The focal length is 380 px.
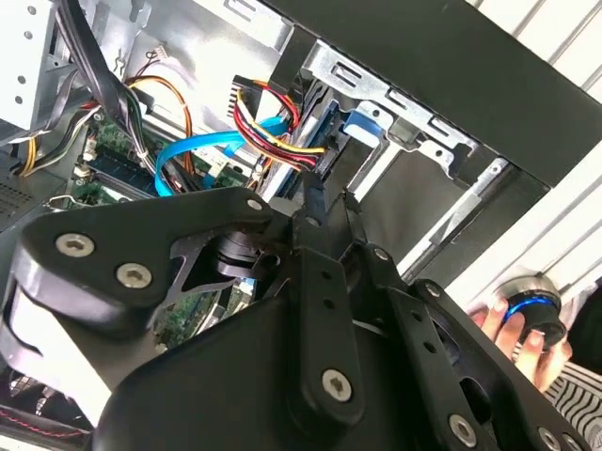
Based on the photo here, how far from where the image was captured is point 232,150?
0.939 ft

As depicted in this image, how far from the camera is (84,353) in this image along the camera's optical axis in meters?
0.062

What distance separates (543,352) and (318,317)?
1.486ft

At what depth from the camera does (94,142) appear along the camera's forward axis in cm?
32.7

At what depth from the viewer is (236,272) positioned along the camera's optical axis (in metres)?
0.107

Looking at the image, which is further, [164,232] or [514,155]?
[514,155]

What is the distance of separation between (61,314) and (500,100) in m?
0.157

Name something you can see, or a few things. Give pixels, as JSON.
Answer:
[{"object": "blue ring", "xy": [530, 308]}]

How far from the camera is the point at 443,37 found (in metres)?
0.133

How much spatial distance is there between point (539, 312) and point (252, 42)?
38.3 cm

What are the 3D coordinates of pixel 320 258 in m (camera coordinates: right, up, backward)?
(0.005, -0.009, -0.097)

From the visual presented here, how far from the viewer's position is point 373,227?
12.05 inches

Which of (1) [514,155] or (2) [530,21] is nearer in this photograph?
(1) [514,155]

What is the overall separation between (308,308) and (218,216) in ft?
0.119

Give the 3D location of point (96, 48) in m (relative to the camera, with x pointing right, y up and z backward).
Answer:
(-0.103, 0.089, -0.187)

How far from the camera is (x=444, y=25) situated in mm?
131

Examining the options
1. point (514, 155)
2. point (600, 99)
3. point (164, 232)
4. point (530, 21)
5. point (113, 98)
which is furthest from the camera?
point (600, 99)

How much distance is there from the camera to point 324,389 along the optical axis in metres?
0.060
